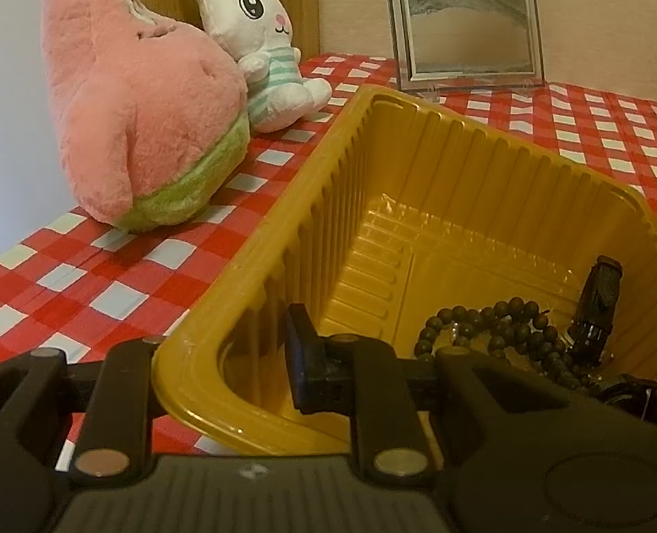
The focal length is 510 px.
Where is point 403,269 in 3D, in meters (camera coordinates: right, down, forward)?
(0.042, 0.002, 0.282)

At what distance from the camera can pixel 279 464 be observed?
0.065 metres

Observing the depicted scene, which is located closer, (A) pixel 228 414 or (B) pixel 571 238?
(A) pixel 228 414

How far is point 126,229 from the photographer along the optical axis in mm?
348

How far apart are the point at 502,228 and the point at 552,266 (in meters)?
0.045

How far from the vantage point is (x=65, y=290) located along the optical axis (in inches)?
11.67

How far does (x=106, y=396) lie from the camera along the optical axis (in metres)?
0.077

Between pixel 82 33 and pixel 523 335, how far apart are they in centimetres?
32.2

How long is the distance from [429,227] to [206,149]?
0.509 feet

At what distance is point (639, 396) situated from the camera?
174mm

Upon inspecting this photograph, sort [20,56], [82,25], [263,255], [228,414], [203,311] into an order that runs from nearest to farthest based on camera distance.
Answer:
[228,414] → [203,311] → [263,255] → [82,25] → [20,56]

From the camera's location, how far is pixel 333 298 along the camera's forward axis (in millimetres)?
245

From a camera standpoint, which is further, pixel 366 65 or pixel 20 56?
pixel 366 65

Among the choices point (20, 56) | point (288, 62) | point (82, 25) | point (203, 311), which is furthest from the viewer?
point (288, 62)

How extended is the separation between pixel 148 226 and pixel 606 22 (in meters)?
0.674

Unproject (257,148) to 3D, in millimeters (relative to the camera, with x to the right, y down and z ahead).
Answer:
(-67, -112, 472)

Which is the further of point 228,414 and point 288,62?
point 288,62

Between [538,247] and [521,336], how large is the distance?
10.6 centimetres

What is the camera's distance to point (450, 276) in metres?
0.292

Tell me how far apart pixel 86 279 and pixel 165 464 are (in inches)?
11.05

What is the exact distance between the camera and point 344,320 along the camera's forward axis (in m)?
0.236

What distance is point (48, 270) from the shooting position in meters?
0.311

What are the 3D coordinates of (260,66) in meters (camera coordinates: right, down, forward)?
(-0.060, -0.183, 0.439)
